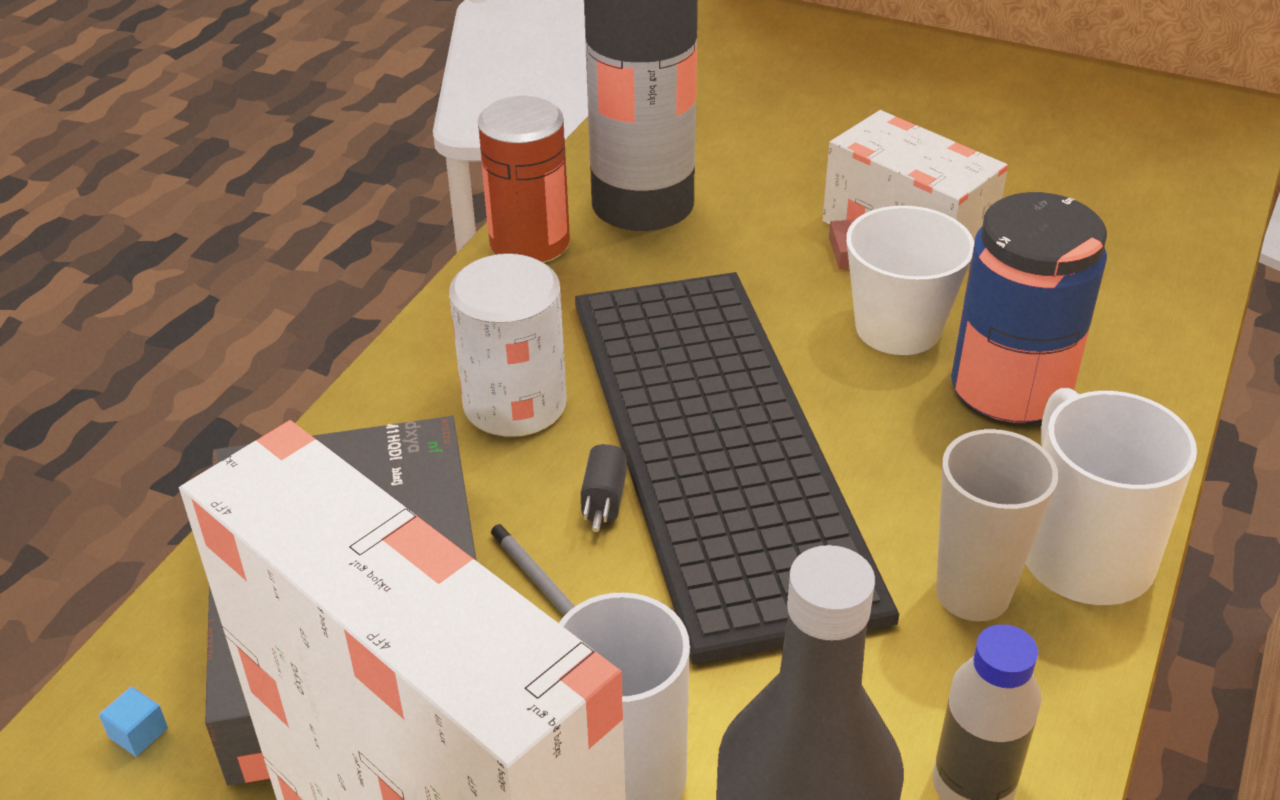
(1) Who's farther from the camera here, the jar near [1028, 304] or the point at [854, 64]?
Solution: The point at [854, 64]
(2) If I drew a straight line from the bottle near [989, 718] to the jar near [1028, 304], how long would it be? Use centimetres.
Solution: Around 32.0 cm
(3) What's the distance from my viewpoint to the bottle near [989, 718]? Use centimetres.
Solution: Around 72.7 cm
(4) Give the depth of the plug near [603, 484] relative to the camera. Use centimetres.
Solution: Around 92.6 cm
